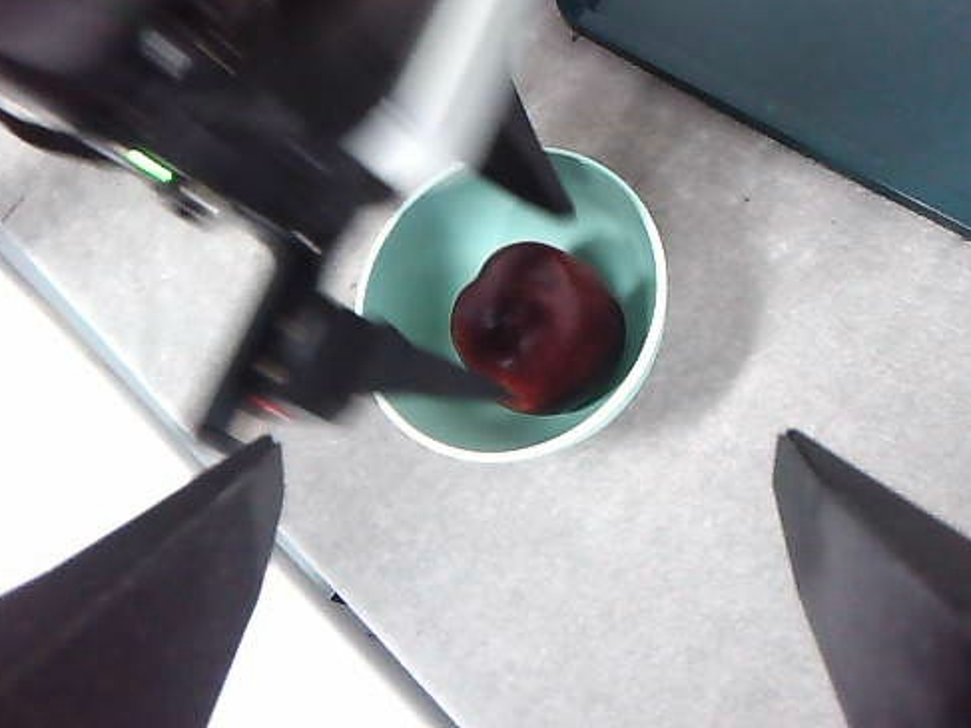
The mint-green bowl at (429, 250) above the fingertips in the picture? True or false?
True.
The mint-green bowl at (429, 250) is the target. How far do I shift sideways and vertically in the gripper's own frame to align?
Aligning the claw with the mint-green bowl at (429, 250) in the gripper's own frame takes 4.1cm to the left and 6.3cm down.
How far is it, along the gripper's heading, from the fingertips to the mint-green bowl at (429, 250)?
Depth-wise, along the approach, the mint-green bowl lies in front of the fingers by 24.1cm.
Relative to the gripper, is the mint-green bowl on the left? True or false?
True
